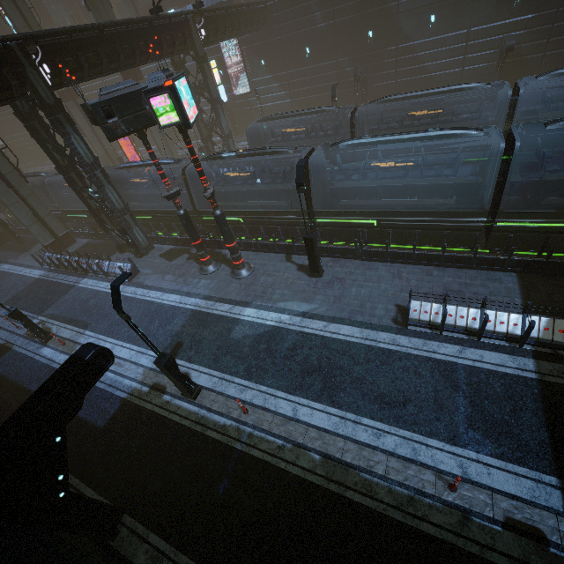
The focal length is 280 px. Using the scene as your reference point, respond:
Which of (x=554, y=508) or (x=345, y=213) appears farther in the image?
(x=345, y=213)

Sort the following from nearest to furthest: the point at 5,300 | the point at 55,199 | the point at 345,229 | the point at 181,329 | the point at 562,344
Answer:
the point at 562,344 < the point at 181,329 < the point at 345,229 < the point at 5,300 < the point at 55,199

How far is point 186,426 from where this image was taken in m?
10.3

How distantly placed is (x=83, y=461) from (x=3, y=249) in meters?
28.8

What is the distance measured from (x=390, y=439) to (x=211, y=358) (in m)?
7.58

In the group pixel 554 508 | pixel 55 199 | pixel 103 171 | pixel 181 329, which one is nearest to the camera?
pixel 554 508

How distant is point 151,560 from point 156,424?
152 inches

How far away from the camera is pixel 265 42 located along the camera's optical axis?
104 feet

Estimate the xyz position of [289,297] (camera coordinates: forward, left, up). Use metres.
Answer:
(13.98, -0.37, -0.76)

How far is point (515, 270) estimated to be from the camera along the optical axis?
470 inches

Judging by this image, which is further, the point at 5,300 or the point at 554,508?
the point at 5,300

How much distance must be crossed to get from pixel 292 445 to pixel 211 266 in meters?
11.2

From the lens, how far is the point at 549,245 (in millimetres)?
11156

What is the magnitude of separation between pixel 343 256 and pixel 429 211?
4531 mm

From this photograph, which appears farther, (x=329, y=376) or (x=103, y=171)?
(x=103, y=171)

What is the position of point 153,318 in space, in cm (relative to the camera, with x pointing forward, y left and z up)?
(1515, 689, -196)

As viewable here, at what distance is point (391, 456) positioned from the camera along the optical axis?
8250 millimetres

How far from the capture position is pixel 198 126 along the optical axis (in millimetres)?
27000

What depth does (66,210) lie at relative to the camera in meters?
25.9

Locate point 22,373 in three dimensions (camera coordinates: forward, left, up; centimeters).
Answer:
(1435, 1321, -464)

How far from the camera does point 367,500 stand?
7.63 m

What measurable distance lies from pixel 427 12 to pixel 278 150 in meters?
24.1

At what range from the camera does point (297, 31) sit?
98.0ft
